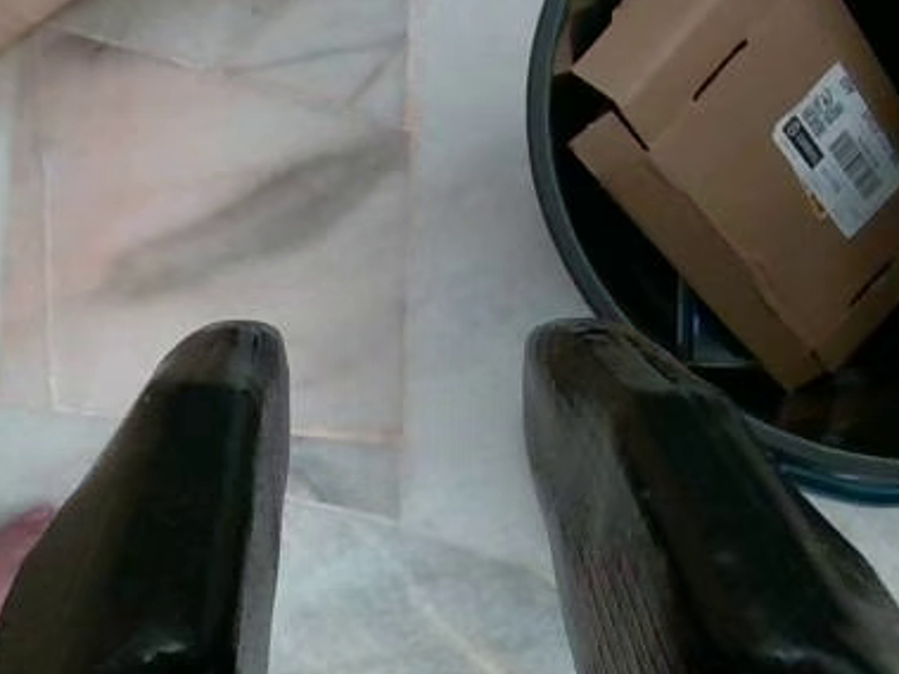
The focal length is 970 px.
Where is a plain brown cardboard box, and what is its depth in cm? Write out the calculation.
Location: (764, 179)
Endpoints: (655, 244), (872, 53)
Span in the image = √((872 − 655)² + (244 − 53)²) = 289 px
Actual span ≈ 15.4 cm
Distance from the camera = focal length × actual span / span in the image = 970 × 15.4 / 289 = 51.7 cm
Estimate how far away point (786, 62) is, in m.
0.489
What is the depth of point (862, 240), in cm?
54.5
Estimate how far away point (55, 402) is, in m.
0.749
